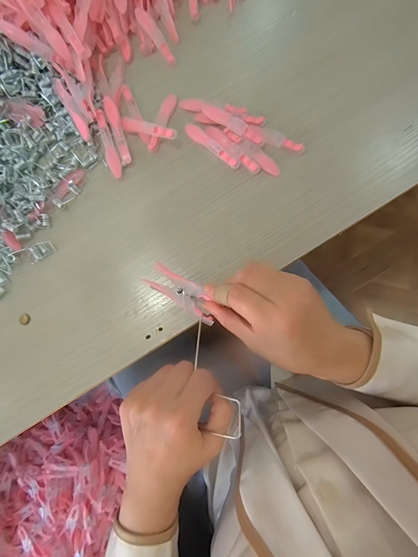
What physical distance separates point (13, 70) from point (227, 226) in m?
0.298

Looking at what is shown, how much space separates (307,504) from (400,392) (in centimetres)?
13.4

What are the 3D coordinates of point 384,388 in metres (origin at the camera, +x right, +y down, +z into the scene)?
(0.154, 0.097, 0.254)

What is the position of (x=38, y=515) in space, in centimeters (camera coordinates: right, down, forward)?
(-35.8, 49.6, 60.4)

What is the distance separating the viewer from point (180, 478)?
242 mm

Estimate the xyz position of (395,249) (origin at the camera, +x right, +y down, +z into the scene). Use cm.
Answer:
(67.0, -10.4, 103.6)

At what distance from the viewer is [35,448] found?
67.2 centimetres

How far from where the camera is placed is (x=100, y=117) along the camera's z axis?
319mm

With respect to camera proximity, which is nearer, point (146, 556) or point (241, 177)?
point (146, 556)

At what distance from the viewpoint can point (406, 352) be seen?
25.9 cm

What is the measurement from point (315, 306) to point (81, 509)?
0.666m

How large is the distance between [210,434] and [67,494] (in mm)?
589

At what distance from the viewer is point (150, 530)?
9.25 inches

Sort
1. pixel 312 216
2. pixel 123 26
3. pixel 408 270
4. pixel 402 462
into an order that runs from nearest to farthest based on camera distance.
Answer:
pixel 402 462 < pixel 312 216 < pixel 123 26 < pixel 408 270

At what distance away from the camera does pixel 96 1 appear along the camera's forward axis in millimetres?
331

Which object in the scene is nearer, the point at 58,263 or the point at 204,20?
the point at 58,263

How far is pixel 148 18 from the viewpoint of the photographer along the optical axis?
346 millimetres

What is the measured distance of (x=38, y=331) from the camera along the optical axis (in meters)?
0.294

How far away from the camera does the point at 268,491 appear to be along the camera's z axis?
212mm

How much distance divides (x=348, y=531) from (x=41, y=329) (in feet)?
0.978

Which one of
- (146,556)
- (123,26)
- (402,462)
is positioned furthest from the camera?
(123,26)

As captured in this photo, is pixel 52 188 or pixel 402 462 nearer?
pixel 402 462

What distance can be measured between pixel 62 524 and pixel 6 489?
0.172 metres
